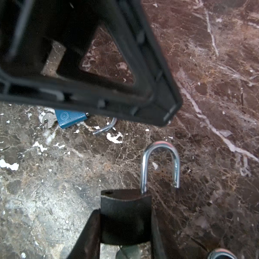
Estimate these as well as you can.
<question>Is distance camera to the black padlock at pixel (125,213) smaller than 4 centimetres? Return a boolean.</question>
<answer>False</answer>
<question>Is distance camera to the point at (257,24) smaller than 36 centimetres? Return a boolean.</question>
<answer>True</answer>
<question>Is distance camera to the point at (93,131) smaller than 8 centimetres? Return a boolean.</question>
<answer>False</answer>
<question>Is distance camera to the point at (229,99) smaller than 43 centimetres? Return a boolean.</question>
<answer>True</answer>
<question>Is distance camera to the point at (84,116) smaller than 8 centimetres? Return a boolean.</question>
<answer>False</answer>
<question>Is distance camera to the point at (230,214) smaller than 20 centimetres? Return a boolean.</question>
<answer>True</answer>
